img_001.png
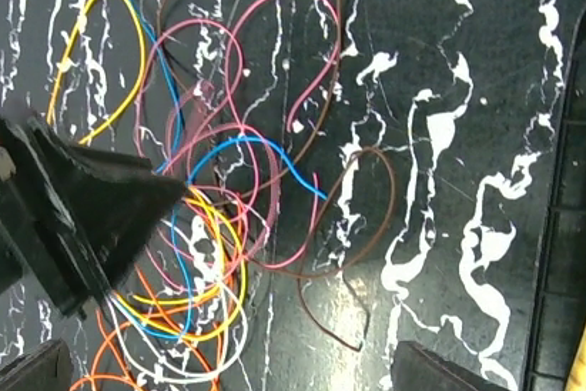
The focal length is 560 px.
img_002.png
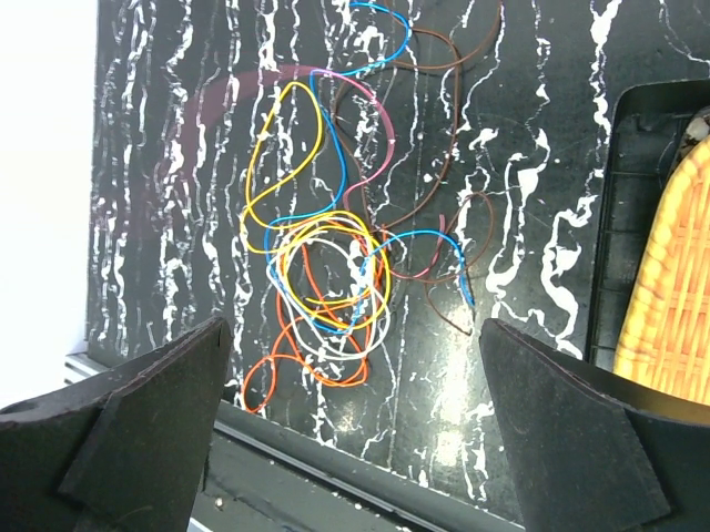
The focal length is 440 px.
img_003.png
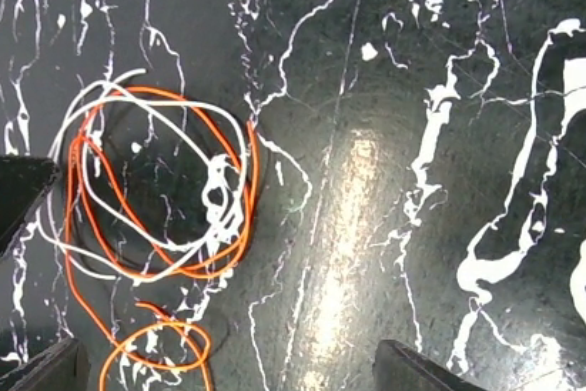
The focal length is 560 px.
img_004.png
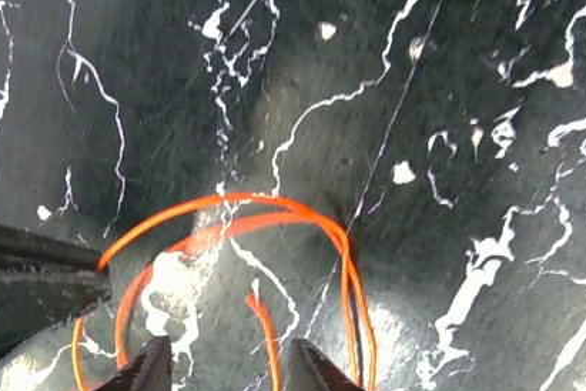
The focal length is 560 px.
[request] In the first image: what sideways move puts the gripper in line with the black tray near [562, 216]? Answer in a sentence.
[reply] Measured sideways from the fingers, the position of the black tray near [562, 216] is 15.0 cm to the right.
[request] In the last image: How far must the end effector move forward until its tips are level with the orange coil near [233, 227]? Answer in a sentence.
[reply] The fingertips would come level with the orange coil near [233, 227] after a forward move of 5.9 cm.
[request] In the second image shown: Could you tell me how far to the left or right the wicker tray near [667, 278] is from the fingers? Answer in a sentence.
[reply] The lateral shift required before the jaws line up with the wicker tray near [667, 278] is 15.8 cm to the right.
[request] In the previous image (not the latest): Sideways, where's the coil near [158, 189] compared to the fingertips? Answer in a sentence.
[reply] The left/right displacement of the coil near [158, 189] relative to the tool tip is 4.0 cm to the left.
